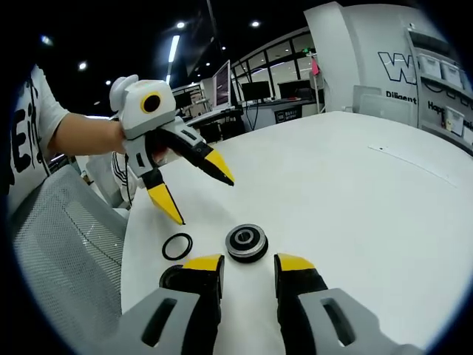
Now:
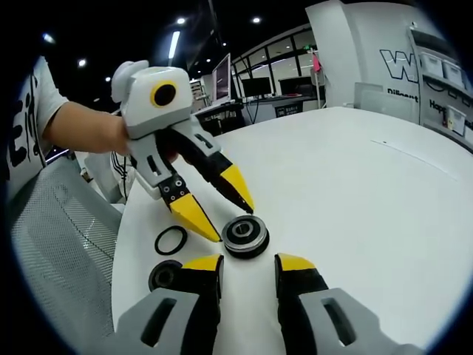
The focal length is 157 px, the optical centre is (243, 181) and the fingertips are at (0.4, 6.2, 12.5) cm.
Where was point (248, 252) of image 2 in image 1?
[249, 257]
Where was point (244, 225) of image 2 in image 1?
[245, 233]
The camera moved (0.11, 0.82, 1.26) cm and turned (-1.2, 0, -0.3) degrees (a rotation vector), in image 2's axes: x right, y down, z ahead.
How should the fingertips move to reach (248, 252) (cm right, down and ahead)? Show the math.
Same point in image 1: (249, 257)
Lens distortion: small
Corrected for the turn = (249, 257) rotated by (1.2, 0, 0.3) degrees = (249, 253)
Shift in x = 249 − 248 = 1 px, too small to triangulate
Estimated depth ≈ 12.6 cm
Right of the camera ≈ 0.5 cm
Down from the camera ≈ 6.1 cm
Offset = (right, down, depth) − fingertips = (0.5, 6.1, 12.6) − (0.4, 6.2, 12.5) = (0.1, -0.1, 0.1) cm
Between the fingers? yes
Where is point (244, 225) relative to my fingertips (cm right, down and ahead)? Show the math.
Same point in image 1: (245, 233)
Lens distortion: small
Corrected for the turn = (245, 233) rotated by (1.2, 0, 0.3) degrees = (245, 229)
Shift in y = 229 − 225 = 4 px, too small to triangulate
Estimated depth ≈ 14.2 cm
Right of the camera = (x − centre x) × depth ÷ focal length = (244 − 243) × 14.2 ÷ 157 = 0.1 cm
Down from the camera = (y − centre y) × depth ÷ focal length = (225 − 181) × 14.2 ÷ 157 = 4.0 cm
Offset = (right, down, depth) − fingertips = (0.1, 4.0, 14.2) − (0.4, 6.2, 12.5) = (-0.3, -2.2, 1.7) cm
Between the fingers? no
